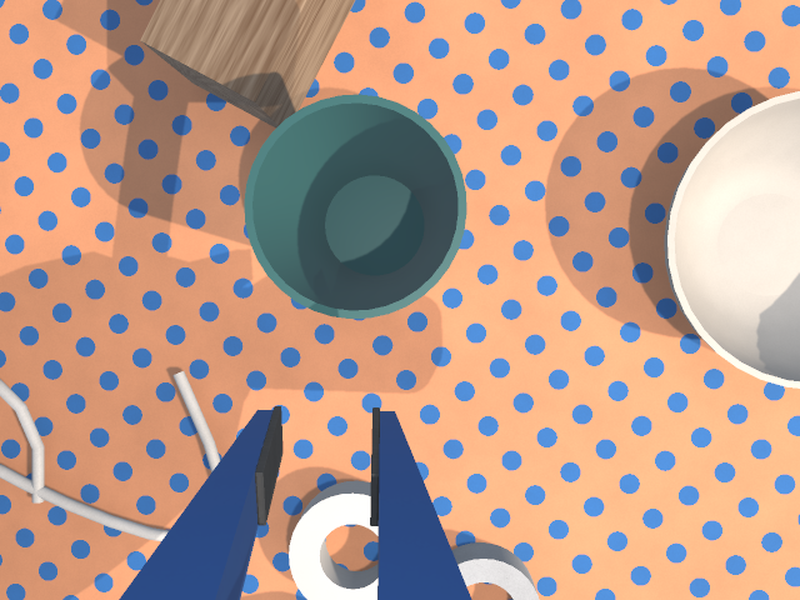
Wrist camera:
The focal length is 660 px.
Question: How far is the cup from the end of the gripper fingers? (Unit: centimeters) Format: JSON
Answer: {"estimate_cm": 19.9}

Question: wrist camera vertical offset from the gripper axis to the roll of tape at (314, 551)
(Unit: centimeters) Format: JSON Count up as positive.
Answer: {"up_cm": -15.3}

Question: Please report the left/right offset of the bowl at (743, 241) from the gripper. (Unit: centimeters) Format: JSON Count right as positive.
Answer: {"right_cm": 18.6}

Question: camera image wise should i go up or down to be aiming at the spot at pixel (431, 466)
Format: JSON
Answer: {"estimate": "down"}

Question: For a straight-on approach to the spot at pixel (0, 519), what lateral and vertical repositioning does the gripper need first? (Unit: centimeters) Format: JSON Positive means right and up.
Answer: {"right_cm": -18.9, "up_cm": -15.6}

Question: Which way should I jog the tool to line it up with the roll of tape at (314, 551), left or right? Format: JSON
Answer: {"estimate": "left"}

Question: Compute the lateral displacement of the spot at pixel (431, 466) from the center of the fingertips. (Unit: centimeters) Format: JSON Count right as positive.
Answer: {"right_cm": 3.6}

